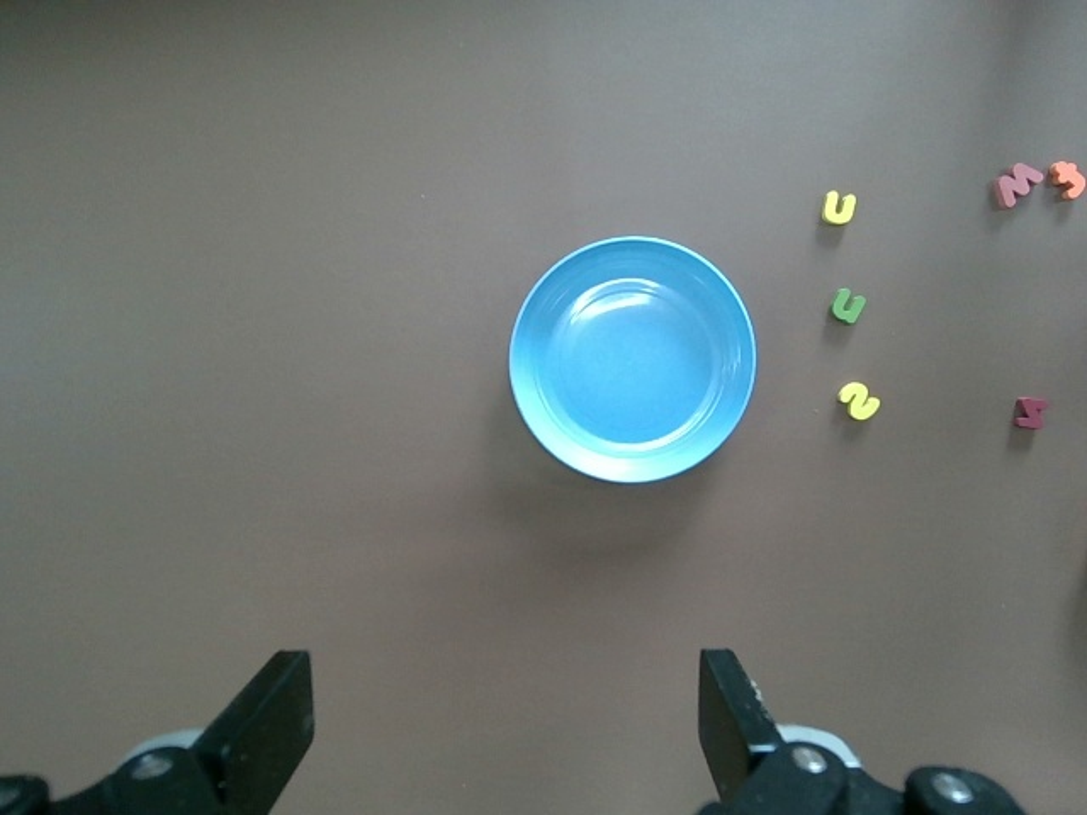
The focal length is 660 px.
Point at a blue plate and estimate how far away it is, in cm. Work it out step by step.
Location: (632, 347)
Endpoints: (510, 359), (754, 359)
Size in pixels = 754 - 510 = 244 px
Real size: about 19.5 cm
Distance from the camera = focal length * real size / size in pixels = 660 * 19.5 / 244 = 52.7 cm
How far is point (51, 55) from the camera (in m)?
0.53
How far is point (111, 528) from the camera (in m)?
0.58
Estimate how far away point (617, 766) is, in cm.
59.3
